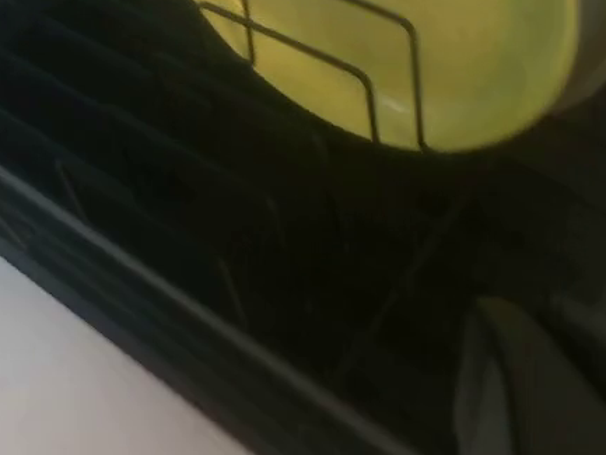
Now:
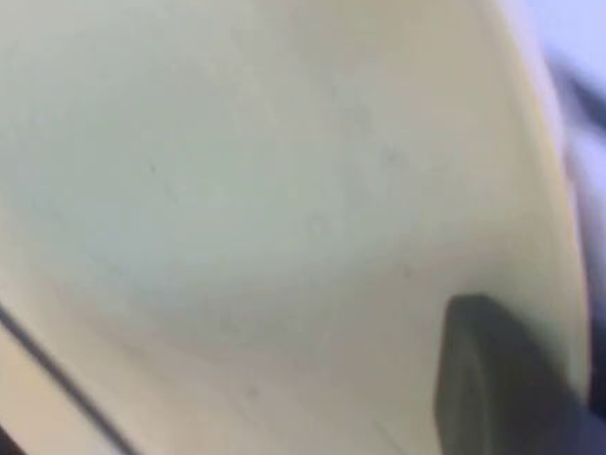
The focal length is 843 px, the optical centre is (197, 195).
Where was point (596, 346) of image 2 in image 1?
on the gripper
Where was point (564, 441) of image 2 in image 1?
on the gripper
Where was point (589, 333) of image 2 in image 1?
on the gripper
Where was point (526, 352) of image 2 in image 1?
on the gripper
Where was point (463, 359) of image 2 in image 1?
on the gripper
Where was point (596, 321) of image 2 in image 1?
on the gripper
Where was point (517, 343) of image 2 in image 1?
on the gripper
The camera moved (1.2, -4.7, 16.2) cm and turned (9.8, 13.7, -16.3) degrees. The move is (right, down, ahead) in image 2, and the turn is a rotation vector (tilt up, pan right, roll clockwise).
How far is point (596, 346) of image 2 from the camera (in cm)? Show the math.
Match in image 1: it moves with the camera, so can't triangulate
Estimated depth ~ 9.8 cm
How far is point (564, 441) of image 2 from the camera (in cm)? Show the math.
Match in image 1: it moves with the camera, so can't triangulate
Estimated depth ~ 7.7 cm
